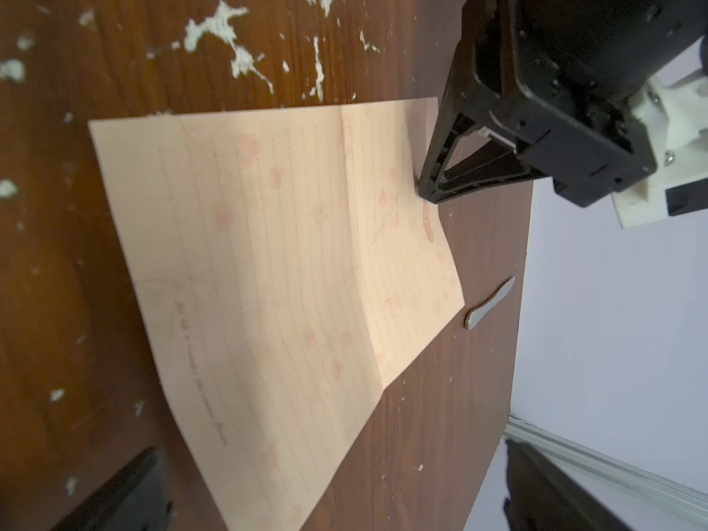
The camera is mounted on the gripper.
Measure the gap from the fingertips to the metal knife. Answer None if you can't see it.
39.0 cm
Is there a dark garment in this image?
no
